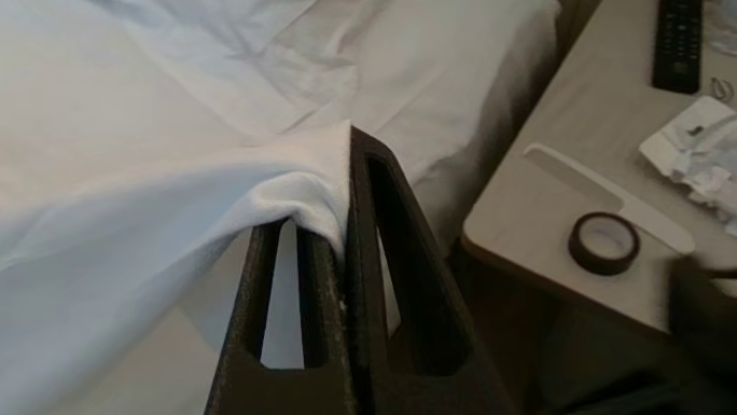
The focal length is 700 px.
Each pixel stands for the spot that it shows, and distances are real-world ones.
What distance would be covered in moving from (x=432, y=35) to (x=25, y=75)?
16.66 inches

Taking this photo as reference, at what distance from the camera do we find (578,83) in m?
0.80

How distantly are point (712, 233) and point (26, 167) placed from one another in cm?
62.0

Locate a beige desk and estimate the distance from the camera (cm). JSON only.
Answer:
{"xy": [545, 201], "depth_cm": 69.4}

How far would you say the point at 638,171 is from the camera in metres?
0.71

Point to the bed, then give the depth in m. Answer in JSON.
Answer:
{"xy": [459, 38], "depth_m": 0.742}

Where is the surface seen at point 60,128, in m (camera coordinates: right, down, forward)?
(-0.292, -0.075, 0.625)

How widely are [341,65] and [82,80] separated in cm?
26.0

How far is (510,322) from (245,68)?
0.62 metres

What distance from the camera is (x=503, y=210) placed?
2.258 feet

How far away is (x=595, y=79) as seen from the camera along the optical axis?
2.644 feet

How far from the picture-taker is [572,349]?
2.876 feet

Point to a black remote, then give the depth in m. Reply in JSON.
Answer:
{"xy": [678, 38], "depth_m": 0.830}

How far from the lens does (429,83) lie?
0.71m

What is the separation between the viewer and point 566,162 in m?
0.72

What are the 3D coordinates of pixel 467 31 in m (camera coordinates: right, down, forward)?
(0.101, -0.186, 0.750)

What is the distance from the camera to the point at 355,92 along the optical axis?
2.224ft

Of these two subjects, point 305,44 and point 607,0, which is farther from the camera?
point 607,0

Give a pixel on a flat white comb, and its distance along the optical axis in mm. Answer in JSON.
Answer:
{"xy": [601, 194], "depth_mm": 696}
